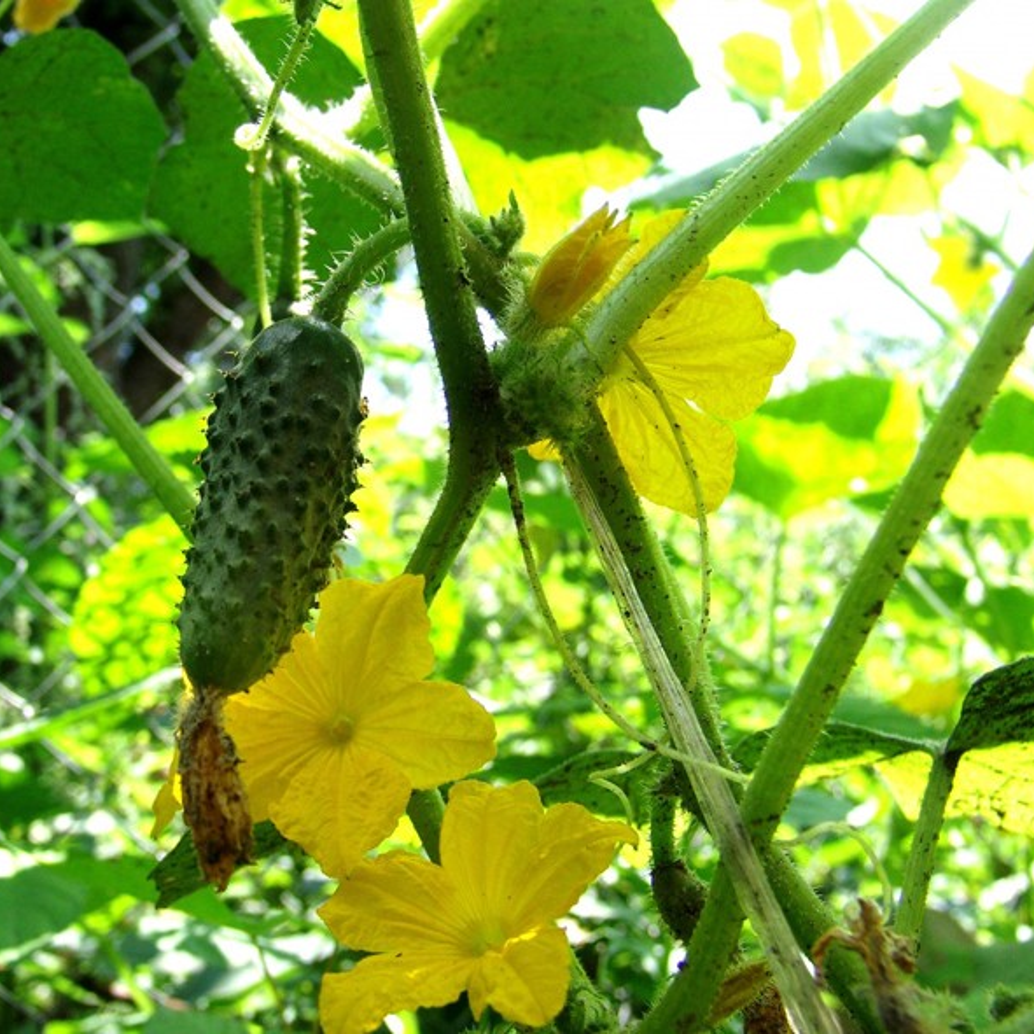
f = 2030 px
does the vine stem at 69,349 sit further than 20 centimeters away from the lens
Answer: Yep.
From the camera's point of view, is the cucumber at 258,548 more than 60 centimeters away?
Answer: Nope.
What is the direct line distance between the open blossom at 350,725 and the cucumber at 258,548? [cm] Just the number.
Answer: 3
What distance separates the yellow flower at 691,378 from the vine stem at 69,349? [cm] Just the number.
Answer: 13
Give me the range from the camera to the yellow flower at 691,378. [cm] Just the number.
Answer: 33
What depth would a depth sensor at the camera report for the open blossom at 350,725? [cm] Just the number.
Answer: 30
